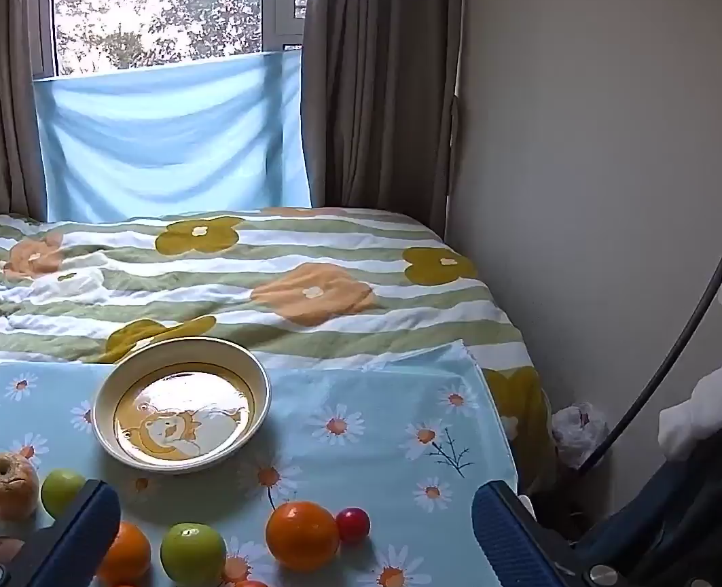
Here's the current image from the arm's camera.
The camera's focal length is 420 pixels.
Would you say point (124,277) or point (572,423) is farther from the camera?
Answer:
point (124,277)
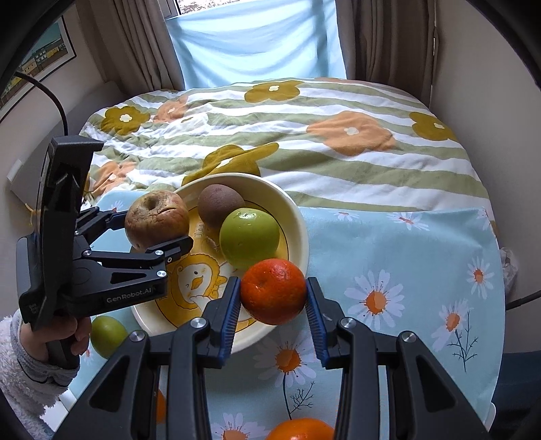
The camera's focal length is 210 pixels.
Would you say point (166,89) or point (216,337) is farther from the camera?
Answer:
point (166,89)
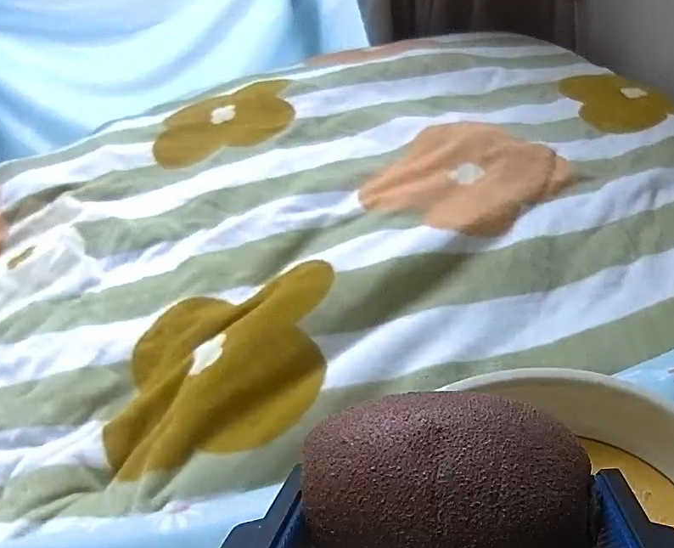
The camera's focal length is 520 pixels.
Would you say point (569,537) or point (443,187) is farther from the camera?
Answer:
point (443,187)
